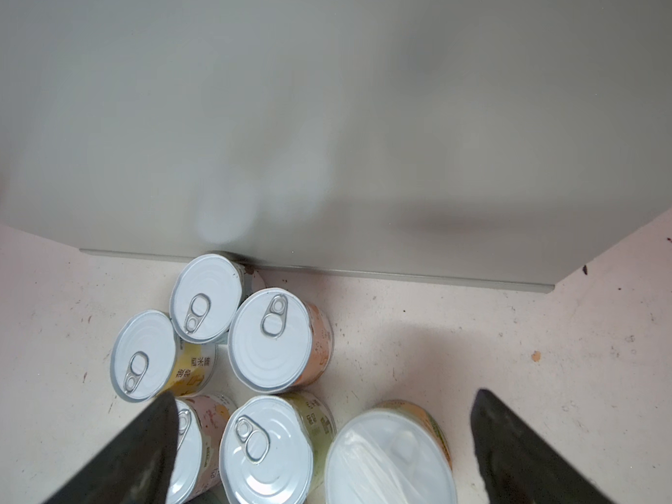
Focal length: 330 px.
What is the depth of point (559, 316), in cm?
25.8
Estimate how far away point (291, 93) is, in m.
0.094
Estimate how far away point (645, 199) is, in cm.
12.1
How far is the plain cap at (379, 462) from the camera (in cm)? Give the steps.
Real span ≈ 7.0 cm
Edge pixels: (326, 462), (447, 462)
Span in pixels = 447 - 326 = 121 px
Distance from the camera = focal length × real span / span in pixels = 330 × 7.0 / 121 = 19.1 cm
